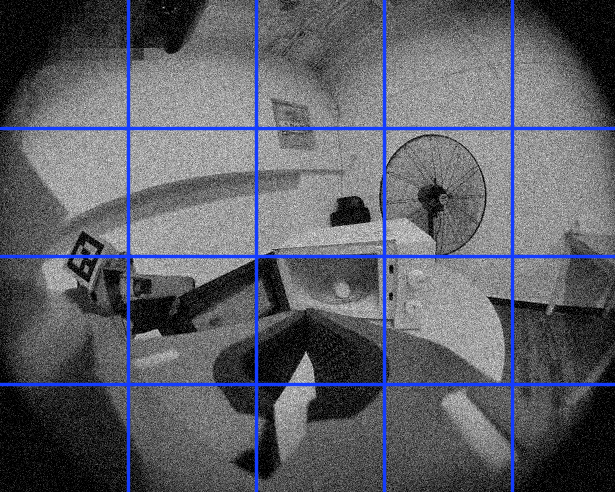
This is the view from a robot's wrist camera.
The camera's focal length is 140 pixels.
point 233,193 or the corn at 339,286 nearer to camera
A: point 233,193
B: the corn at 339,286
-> B
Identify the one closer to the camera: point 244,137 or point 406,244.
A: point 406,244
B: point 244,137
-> A
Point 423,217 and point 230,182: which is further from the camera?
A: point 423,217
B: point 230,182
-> B
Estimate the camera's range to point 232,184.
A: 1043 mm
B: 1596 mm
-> A
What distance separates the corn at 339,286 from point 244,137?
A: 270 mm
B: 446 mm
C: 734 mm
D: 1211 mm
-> D
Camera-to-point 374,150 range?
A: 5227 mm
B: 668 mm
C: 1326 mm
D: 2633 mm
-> C
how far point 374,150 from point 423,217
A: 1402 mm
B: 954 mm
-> B
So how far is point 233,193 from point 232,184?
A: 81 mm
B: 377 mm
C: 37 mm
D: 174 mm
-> A
